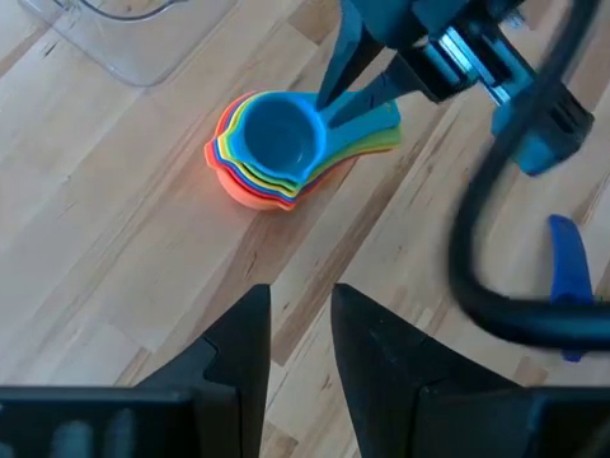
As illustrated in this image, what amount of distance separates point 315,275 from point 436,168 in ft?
0.51

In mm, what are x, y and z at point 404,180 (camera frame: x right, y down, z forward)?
(89, -44, 383)

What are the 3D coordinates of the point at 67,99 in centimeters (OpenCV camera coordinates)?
(-18.7, -10.2, 30.9)

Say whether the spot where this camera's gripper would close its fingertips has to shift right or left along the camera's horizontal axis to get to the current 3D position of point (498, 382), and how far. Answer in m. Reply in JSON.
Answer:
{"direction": "right", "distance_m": 0.029}

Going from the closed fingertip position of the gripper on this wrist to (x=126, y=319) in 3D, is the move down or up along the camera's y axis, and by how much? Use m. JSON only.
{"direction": "down", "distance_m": 0.049}

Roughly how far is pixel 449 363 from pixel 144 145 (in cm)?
30.9

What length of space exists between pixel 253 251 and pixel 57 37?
0.766 feet

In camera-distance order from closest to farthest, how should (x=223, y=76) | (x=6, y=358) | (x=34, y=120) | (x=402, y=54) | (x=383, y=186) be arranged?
(x=402, y=54) → (x=6, y=358) → (x=34, y=120) → (x=223, y=76) → (x=383, y=186)

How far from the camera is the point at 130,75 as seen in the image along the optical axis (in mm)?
326

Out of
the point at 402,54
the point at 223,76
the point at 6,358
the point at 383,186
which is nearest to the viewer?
the point at 402,54

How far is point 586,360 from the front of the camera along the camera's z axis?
0.41m

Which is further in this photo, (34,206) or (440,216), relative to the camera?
(440,216)

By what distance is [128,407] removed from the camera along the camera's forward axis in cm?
3.4

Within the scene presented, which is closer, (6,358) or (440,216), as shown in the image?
(6,358)

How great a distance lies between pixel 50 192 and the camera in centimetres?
29.6

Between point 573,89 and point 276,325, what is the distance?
15.64 inches

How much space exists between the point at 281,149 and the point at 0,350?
0.25 m

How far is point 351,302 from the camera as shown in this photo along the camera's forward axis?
95mm

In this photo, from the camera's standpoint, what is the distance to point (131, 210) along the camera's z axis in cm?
31.1

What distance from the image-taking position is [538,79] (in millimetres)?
177

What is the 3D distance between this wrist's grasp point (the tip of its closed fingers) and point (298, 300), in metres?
0.23

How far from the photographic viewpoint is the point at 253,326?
7.9 cm

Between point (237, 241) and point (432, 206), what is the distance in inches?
7.18

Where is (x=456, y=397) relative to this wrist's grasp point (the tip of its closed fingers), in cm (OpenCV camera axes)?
(1.8, 0.1, -5.8)

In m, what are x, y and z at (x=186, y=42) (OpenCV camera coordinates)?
(-0.102, -0.159, 0.343)

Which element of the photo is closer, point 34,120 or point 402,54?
point 402,54

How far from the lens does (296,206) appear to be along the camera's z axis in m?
0.35
